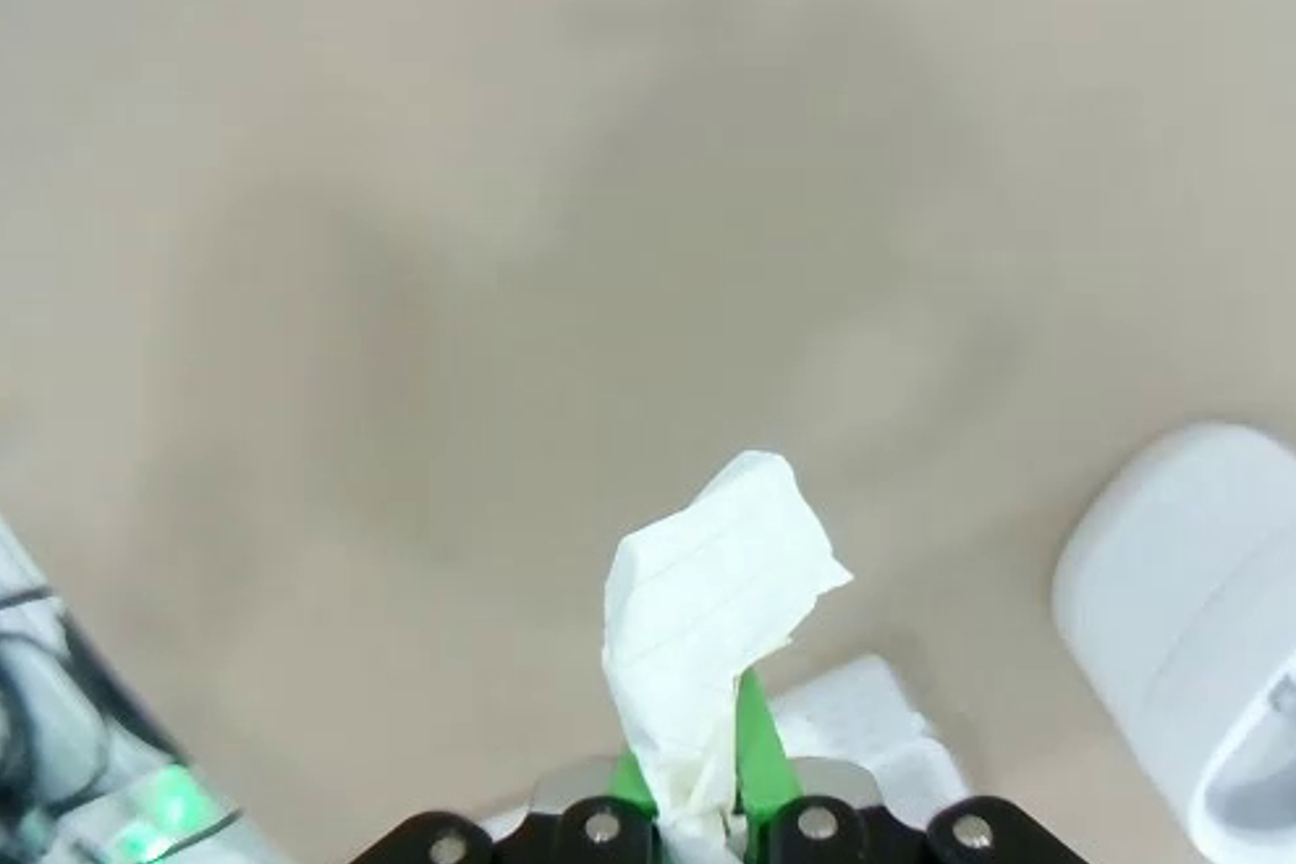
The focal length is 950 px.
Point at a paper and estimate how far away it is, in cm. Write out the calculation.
Position in the image: (713, 587)
Edges: (658, 824), (764, 454)
Apparent size = sqrt((764 - 658)^2 + (824 - 454)^2) = 385 px
Real size ≈ 5.0 cm
Distance from the camera = focal length * real size / apparent size = 950 * 5.0 / 385 = 12.3 cm
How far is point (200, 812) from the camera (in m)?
0.57
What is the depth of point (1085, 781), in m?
0.45
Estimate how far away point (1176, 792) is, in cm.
28.9
